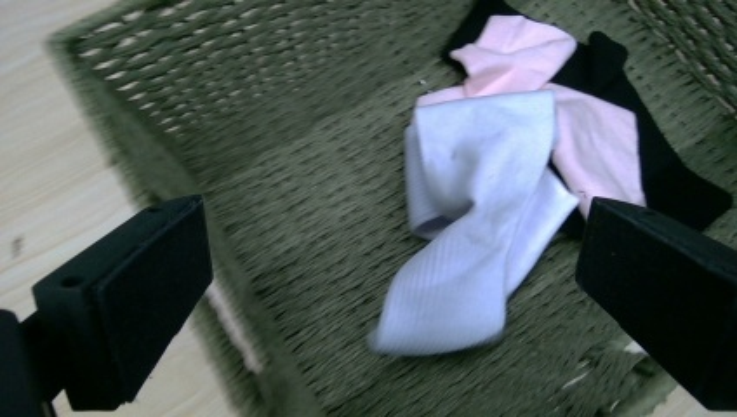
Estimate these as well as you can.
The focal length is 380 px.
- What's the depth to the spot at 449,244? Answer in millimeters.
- From where the picture was taken, the spot at 449,244 is about 196 millimeters away.
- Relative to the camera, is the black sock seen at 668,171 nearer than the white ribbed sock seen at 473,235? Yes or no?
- no
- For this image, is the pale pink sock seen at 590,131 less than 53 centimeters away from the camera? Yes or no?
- yes
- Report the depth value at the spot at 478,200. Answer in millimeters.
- The spot at 478,200 sits 193 millimeters from the camera.
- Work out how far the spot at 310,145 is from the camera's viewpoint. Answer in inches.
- In camera coordinates, the spot at 310,145 has a depth of 10.9 inches.
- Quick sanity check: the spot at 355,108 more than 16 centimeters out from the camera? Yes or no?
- yes
